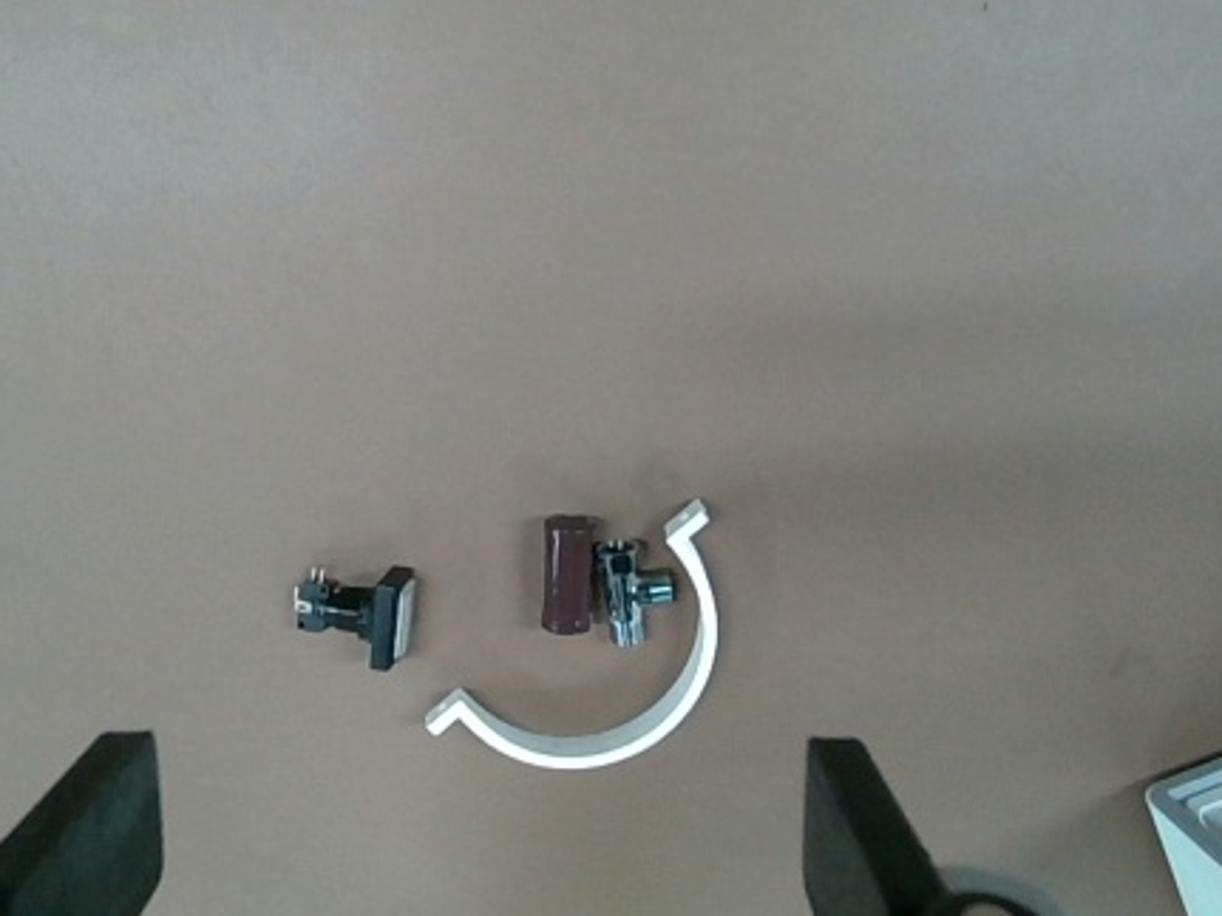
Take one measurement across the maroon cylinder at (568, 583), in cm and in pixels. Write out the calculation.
Physical span ≈ 6.4 cm
Edge pixels: (567, 634), (571, 518)
Span in pixels = √((571 − 567)² + (634 − 518)²) = 116 px
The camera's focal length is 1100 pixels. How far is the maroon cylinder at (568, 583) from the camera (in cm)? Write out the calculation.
Distance from the camera = focal length × physical span ÷ span in pixels = 1100 × 6.4 ÷ 116 = 60.7 cm
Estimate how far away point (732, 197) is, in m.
0.590
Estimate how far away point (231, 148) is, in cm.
58.0
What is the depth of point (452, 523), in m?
0.618
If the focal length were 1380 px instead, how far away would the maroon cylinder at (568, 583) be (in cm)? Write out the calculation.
Distance from the camera = focal length × physical span ÷ span in pixels = 1380 × 6.4 ÷ 116 = 76.1 cm
